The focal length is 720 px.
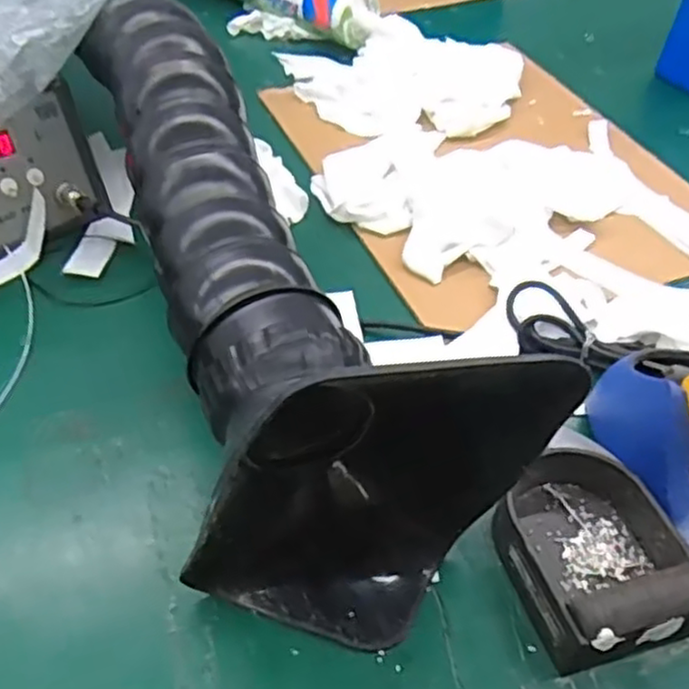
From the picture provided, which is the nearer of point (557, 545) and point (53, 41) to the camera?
point (557, 545)

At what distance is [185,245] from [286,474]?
0.13m

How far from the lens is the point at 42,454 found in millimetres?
399

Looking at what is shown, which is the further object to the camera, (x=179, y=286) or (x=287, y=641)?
(x=179, y=286)

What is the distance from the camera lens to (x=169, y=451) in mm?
405

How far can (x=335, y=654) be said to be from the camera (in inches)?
12.58

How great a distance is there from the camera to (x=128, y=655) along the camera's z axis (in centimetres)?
32.1

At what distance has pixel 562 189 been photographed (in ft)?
1.84

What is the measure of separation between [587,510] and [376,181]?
0.30 meters

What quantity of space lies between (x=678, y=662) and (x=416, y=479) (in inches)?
5.68

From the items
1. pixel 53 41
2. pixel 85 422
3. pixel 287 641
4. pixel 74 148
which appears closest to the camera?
pixel 287 641

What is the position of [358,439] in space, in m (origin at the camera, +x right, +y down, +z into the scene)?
(0.007, 0.047, 0.349)

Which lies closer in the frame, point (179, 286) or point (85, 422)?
point (179, 286)

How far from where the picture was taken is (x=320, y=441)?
0.35 meters

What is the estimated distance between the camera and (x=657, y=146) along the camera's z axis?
700 mm

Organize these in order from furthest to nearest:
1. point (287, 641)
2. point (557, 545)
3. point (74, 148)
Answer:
point (74, 148), point (557, 545), point (287, 641)

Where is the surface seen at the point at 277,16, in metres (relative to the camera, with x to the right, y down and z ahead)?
(-0.069, -0.331, 0.768)

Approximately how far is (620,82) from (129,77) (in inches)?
19.35

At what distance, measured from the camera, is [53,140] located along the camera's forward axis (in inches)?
20.66

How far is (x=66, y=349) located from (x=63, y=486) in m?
0.11

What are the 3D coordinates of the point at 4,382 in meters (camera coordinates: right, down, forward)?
(-0.209, 0.024, 0.439)

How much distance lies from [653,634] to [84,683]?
0.838 ft

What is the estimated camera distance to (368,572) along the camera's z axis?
34.6 centimetres
